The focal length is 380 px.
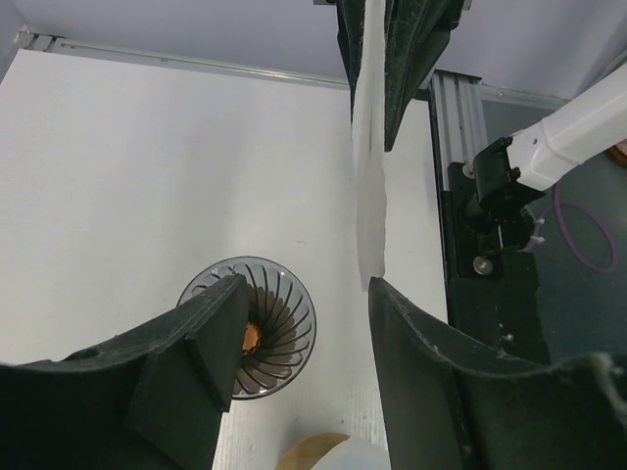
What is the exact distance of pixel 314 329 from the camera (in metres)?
0.305

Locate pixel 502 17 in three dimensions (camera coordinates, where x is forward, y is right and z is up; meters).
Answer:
(0.619, 0.301, 0.362)

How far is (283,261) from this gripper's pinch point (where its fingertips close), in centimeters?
38.6

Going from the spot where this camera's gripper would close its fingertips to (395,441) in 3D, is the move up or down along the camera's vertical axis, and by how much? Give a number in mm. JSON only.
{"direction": "down", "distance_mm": 33}

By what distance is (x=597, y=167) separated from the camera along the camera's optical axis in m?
0.675

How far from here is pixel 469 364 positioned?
0.066m

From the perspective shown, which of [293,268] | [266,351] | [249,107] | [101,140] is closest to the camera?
[266,351]

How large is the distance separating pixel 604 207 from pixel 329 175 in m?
0.472

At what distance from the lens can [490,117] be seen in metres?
0.697

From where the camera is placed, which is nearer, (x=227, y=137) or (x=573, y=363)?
(x=573, y=363)

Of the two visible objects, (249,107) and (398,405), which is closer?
(398,405)

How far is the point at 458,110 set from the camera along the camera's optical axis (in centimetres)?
69.3

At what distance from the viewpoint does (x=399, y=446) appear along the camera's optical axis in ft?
0.292

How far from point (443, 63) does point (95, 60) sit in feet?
2.002

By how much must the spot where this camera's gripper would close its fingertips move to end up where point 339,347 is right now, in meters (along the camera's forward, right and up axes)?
(0.346, 0.033, -0.124)

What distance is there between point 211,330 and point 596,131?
436 mm

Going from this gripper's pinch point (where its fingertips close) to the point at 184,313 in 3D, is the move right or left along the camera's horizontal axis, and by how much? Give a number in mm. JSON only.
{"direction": "left", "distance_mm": 30}

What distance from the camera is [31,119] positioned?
57.4 cm

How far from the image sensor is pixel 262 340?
0.358 metres

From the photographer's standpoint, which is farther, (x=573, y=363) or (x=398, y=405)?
(x=398, y=405)

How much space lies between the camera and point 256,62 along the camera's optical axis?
70.1 centimetres

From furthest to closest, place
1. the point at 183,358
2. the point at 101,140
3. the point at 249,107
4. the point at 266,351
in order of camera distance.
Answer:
the point at 249,107
the point at 101,140
the point at 266,351
the point at 183,358

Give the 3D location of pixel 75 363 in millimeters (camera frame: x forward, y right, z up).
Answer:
(61, -39, -20)

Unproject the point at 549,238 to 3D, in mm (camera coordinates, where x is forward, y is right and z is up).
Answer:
(603, 367, 1)

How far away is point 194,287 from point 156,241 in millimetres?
251

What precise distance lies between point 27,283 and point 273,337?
0.353 metres

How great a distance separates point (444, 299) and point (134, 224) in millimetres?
445
